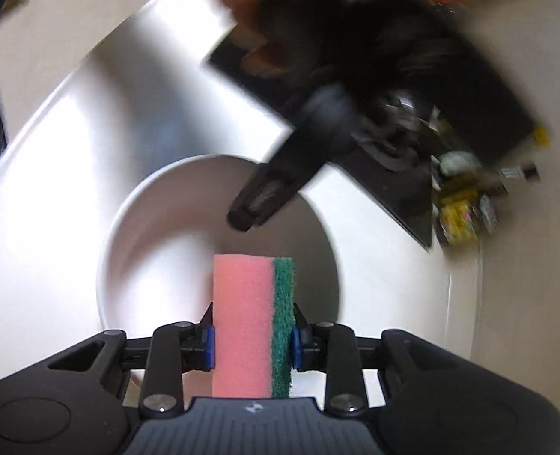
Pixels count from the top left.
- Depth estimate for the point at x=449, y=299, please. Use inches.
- 19.8 inches
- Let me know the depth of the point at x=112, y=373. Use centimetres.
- 6.6 centimetres
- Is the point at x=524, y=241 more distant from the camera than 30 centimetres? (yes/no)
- Yes
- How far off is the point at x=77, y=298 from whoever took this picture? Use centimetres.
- 18.4 centimetres
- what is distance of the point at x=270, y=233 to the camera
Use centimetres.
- 26.6 centimetres
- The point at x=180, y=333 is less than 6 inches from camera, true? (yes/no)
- Yes
